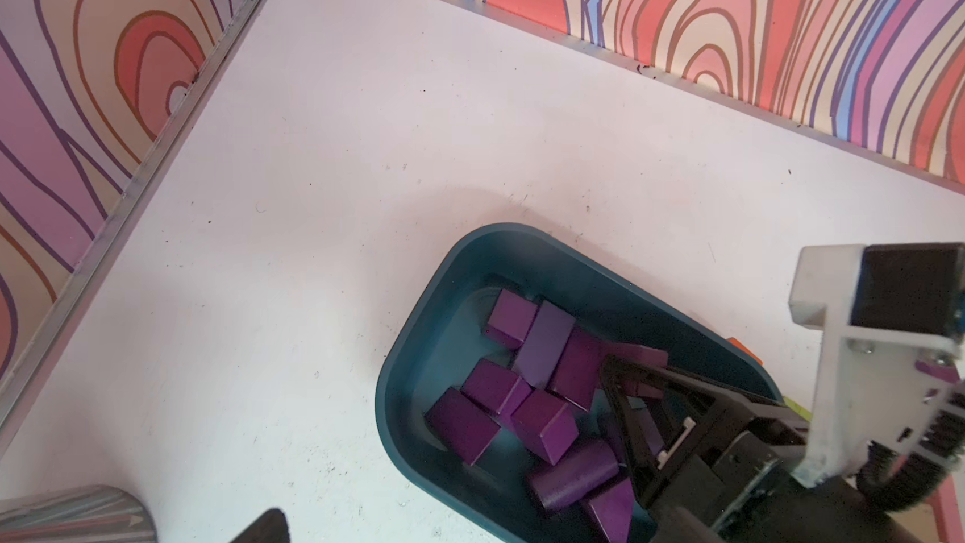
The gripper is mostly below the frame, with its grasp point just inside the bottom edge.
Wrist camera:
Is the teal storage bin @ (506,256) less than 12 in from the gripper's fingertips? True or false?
True

